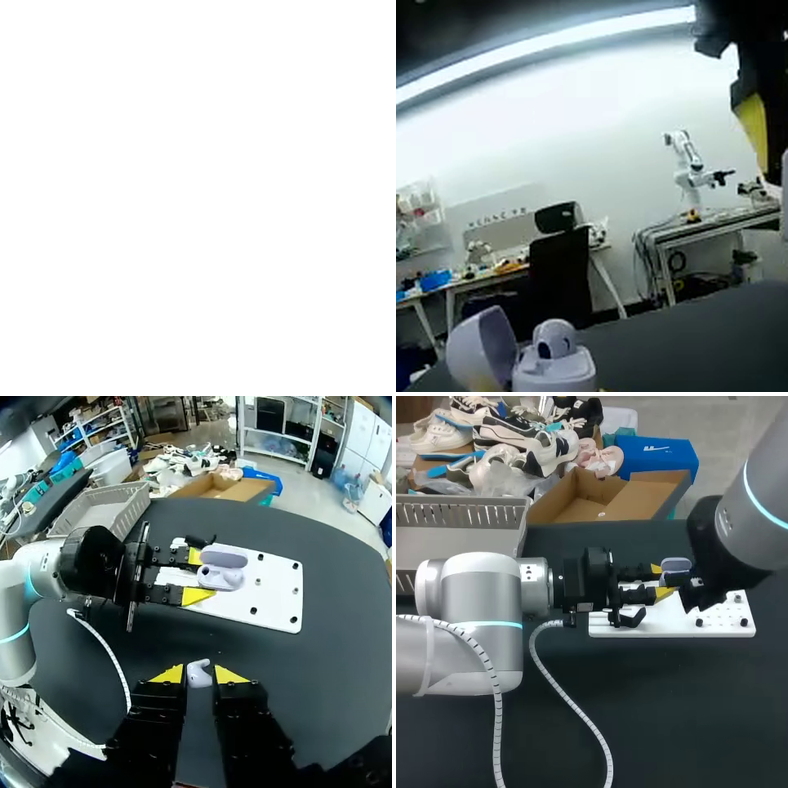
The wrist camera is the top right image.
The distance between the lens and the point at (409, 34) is 2.88 m.
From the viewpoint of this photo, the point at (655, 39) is 3.24 m away.
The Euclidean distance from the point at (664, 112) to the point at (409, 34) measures 2.44 m.
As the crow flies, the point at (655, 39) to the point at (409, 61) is 2.27 m.
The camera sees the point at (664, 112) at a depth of 3.16 m.
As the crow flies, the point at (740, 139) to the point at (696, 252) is 1.09 m.
